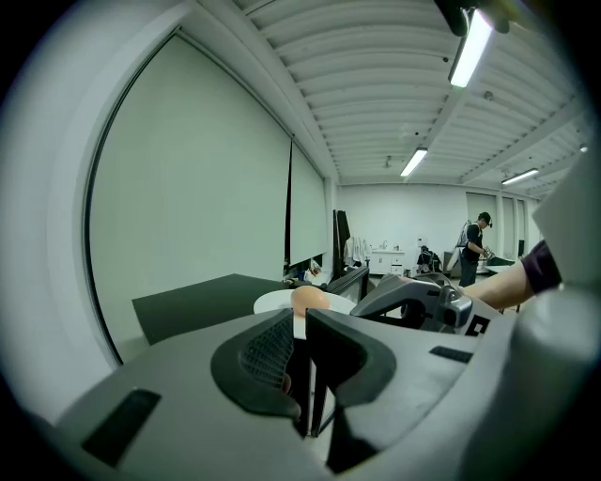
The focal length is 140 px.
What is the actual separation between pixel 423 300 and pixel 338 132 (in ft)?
8.931

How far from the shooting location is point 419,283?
131 millimetres

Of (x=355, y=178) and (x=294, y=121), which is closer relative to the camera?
(x=294, y=121)

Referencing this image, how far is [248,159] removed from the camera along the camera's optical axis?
1061 mm

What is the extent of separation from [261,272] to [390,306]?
1.269 m

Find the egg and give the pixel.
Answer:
[310, 296]

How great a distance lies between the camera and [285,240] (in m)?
1.767

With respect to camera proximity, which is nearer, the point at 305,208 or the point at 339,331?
the point at 339,331

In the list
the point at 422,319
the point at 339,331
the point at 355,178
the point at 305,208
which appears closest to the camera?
the point at 339,331

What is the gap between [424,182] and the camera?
10.286 ft

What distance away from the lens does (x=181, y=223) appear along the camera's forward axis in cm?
60.8

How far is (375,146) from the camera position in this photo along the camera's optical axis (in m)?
2.266

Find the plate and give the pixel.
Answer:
(273, 302)

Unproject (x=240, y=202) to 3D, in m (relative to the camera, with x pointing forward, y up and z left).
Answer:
(1.028, 0.291, 0.449)

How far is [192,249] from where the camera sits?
66.8 cm

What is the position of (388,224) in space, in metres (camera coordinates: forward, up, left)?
(3.659, 0.461, -2.536)

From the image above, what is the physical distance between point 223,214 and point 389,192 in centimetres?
435.8

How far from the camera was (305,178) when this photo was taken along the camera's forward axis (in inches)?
87.19

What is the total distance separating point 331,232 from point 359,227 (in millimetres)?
1143
